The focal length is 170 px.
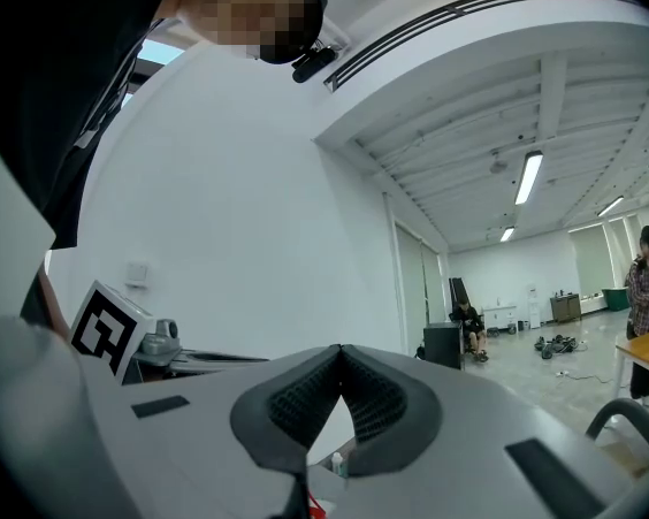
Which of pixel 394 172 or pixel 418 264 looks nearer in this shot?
pixel 394 172

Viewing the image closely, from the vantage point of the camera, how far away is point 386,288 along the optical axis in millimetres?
1567

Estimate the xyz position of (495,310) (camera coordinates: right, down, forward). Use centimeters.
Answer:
(462.2, 141.0, 334.6)

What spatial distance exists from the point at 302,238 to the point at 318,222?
18.5cm

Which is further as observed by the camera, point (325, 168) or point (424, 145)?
point (424, 145)

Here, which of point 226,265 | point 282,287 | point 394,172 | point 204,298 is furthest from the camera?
point 394,172

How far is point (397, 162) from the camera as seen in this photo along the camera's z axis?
172.3cm

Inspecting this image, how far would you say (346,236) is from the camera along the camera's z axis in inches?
50.71

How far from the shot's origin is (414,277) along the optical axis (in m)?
2.798

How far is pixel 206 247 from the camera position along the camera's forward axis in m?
0.643

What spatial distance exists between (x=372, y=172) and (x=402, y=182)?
2.251ft

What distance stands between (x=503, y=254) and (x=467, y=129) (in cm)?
430.8

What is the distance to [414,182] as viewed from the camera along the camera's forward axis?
2.038 metres

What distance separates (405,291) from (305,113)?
2.523 metres

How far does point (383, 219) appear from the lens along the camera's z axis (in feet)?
6.012

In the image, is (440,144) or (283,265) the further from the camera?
(440,144)

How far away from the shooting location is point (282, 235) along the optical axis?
0.907m

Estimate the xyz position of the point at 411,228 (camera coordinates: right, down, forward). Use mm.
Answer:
(1487, -540, 2733)

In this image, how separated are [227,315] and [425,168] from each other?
2.359 metres

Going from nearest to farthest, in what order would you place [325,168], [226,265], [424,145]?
[226,265], [325,168], [424,145]

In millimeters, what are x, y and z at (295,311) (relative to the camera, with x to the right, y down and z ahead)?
(-153, 266, 872)

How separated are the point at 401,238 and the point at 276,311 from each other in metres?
2.351

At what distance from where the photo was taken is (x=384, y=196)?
197.1 cm
